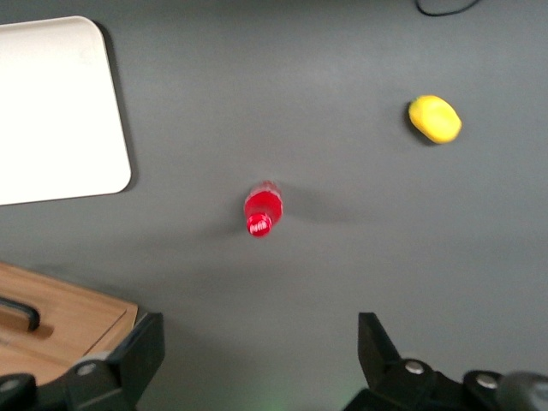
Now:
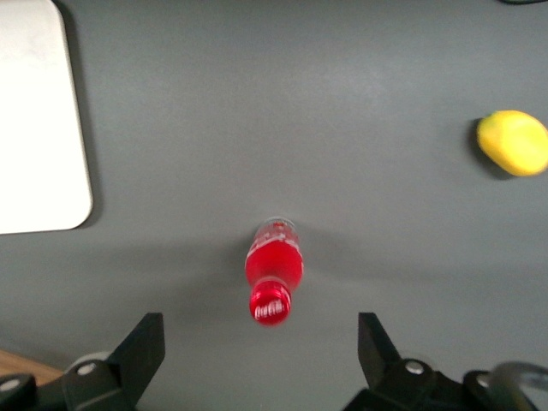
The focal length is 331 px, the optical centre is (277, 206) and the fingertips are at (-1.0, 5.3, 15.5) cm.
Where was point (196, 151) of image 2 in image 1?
[205, 132]
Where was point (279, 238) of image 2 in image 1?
[266, 189]
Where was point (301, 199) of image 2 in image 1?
[284, 165]
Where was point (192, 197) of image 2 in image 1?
[204, 166]
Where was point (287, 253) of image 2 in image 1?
[271, 198]
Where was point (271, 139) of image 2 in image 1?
[260, 122]
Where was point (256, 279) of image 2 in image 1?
[251, 215]
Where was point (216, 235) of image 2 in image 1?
[223, 193]
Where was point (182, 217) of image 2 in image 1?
[197, 181]
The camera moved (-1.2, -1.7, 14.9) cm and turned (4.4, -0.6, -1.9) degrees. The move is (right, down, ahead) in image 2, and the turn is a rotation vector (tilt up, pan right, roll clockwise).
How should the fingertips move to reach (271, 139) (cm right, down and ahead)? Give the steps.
Match in image 1: (260, 122)
Lens distortion: small
With the camera's turn undone = (260, 122) rotated by (-4.4, 0.6, 1.9) degrees = (266, 148)
Parallax in y = 148 - 139 = 9 px, too small to triangulate
Depth by eye ≈ 38.0 cm
Right of the camera = (x - centre x) × depth / focal length = (271 - 277) × 38.0 / 331 = -0.7 cm
Down from the camera = (y - centre y) × depth / focal length = (139 - 206) × 38.0 / 331 = -7.7 cm
Offset = (right, down, depth) - fingertips = (-0.7, -7.7, 38.0) - (-1.0, 5.3, 15.5) = (0.3, -13.0, 22.5) cm
Between the fingers? no
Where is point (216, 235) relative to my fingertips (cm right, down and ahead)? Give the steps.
Match in image 1: (223, 193)
Lens distortion: small
With the camera's turn undone = (223, 193) rotated by (-4.4, 0.6, 1.9) degrees = (227, 217)
Parallax in y = 217 - 235 = -18 px
Pixels from centre = 217 - 206 = 11 px
Depth = (focal length × move down - pixels from centre × move ahead) / parallax = (331 × (-1.7) - 11 × 14.9) / (-18) = (-562.7 - 163.9) / (-18) = -726.6 / (-18) = 40.4 cm
Right of the camera = (x - centre x) × depth / focal length = (216 - 277) × 40.4 / 331 = -7.4 cm
Down from the camera = (y - centre y) × depth / focal length = (235 - 206) × 40.4 / 331 = 3.5 cm
Offset = (right, down, depth) - fingertips = (-7.4, 3.5, 40.4) - (-1.0, 5.3, 15.5) = (-6.4, -1.8, 24.9) cm
Between the fingers? no
